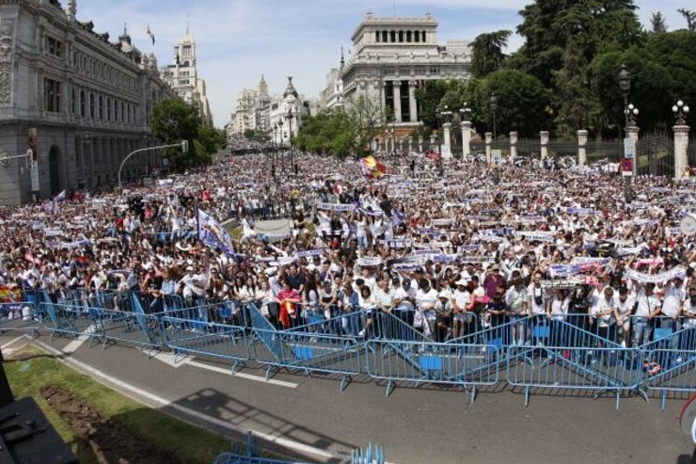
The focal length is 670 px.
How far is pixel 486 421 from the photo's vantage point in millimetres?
9855

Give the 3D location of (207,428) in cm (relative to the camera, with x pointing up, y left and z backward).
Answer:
(-288, 204, -1042)

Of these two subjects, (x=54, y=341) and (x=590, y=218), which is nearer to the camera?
(x=54, y=341)

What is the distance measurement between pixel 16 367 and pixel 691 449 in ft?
41.2

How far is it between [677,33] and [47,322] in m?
50.3

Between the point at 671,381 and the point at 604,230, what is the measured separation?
27.7 feet

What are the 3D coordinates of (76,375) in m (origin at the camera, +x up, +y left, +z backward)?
(-2.67, 5.10, -13.54)

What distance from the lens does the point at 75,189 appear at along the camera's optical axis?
67.3 m

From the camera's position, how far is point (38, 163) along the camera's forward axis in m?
58.4

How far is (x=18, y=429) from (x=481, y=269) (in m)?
11.0

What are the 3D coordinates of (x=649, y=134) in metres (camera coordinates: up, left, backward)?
(6.95, -21.54, -45.73)

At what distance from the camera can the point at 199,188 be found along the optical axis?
45.4 m

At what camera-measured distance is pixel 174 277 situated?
16367 millimetres

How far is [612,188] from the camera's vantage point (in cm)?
2856

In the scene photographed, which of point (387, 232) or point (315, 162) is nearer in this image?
point (387, 232)

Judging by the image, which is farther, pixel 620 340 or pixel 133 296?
pixel 133 296

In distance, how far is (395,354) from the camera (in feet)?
39.6

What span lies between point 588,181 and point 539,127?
39.7m

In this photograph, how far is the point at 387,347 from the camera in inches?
465

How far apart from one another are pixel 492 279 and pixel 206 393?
5.53 m

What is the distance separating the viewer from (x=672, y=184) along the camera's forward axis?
28678 mm

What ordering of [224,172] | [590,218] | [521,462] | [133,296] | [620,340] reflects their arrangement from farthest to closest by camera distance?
[224,172]
[590,218]
[133,296]
[620,340]
[521,462]

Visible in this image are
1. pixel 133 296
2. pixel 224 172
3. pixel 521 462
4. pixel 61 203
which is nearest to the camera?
pixel 521 462
